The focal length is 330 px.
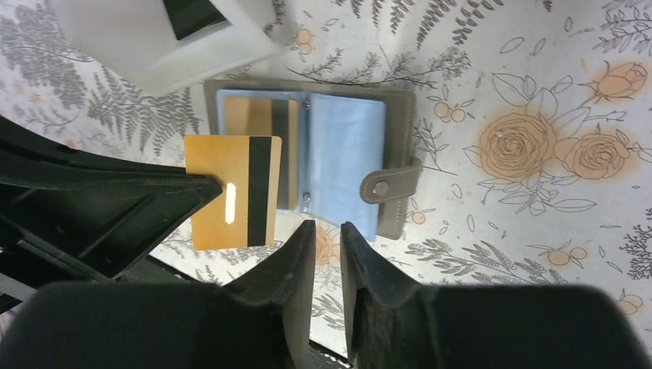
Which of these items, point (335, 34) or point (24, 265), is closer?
point (24, 265)

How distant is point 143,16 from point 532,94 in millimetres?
271

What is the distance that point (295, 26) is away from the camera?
22.8cm

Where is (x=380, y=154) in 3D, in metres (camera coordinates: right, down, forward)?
(0.032, -0.021, 0.208)

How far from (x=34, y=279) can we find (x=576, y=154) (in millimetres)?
295

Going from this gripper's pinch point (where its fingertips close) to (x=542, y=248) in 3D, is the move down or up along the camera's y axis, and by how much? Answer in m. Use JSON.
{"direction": "down", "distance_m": 0.020}

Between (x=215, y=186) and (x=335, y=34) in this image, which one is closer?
(x=215, y=186)

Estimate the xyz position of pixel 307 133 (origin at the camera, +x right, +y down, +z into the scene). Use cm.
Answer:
(-1.6, -4.0, 24.3)

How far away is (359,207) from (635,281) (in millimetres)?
170

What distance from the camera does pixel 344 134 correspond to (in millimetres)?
213

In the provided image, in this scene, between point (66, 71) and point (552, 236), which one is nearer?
point (552, 236)

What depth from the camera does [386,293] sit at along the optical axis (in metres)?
0.072

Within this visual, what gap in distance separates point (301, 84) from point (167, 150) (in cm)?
16.3

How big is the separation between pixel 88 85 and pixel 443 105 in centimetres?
34.6

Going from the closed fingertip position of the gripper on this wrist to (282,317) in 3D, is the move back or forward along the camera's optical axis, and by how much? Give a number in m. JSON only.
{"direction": "back", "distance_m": 0.088}

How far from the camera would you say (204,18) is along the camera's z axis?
24.8 cm

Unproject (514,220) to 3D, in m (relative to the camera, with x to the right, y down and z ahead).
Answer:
(0.119, 0.021, 0.212)

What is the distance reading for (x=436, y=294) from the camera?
3.4cm

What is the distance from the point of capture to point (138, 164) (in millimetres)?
187

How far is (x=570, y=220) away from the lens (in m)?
0.199

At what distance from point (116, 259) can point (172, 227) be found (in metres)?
0.036

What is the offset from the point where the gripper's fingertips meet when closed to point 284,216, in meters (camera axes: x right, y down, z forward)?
(-0.038, 0.006, 0.140)

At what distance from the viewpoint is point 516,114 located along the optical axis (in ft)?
0.630

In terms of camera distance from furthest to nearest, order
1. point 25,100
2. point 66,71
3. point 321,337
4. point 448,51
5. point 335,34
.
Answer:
point 25,100 > point 66,71 > point 321,337 > point 335,34 > point 448,51

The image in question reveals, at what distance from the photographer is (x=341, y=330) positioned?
1.009 ft

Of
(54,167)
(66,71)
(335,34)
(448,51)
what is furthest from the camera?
(66,71)

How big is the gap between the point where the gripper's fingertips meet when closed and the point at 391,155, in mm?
94
